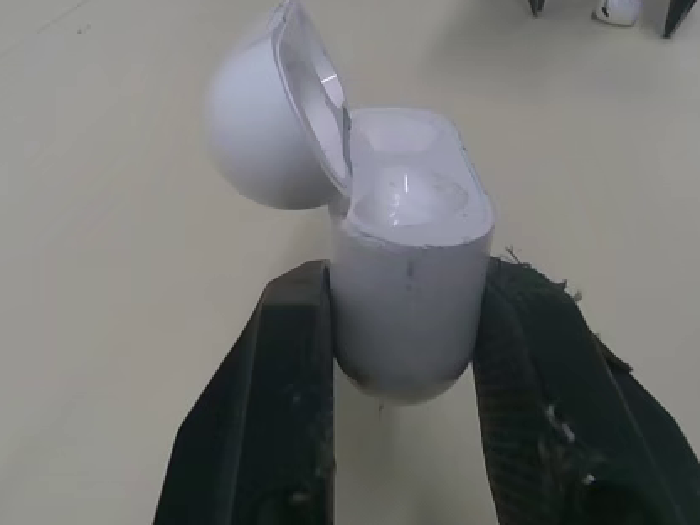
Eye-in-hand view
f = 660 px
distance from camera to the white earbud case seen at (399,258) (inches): 3.0
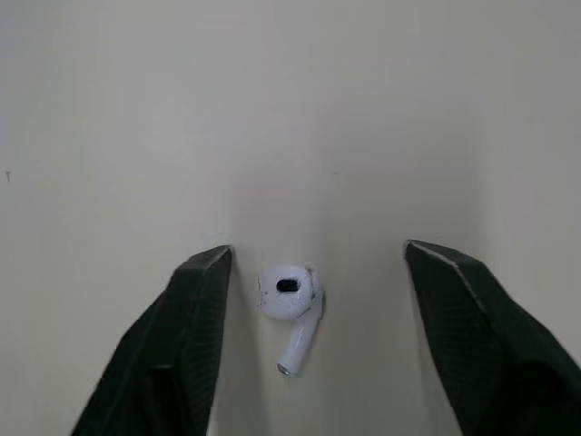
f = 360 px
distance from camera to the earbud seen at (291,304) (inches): 3.8
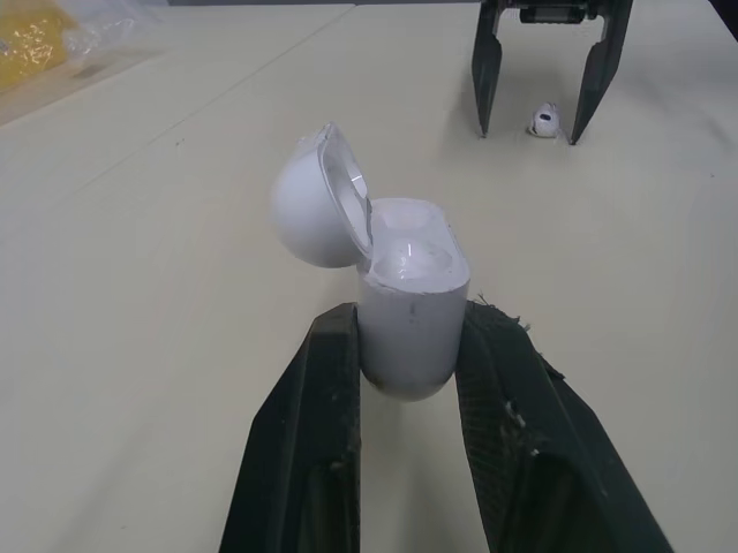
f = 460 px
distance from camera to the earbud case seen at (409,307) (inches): 3.0
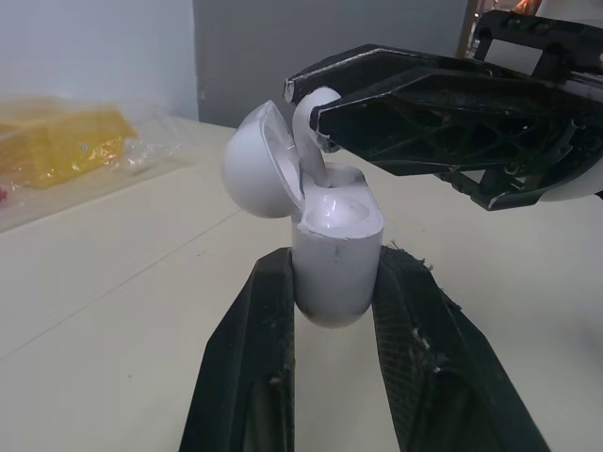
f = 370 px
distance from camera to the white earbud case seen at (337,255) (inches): 3.0
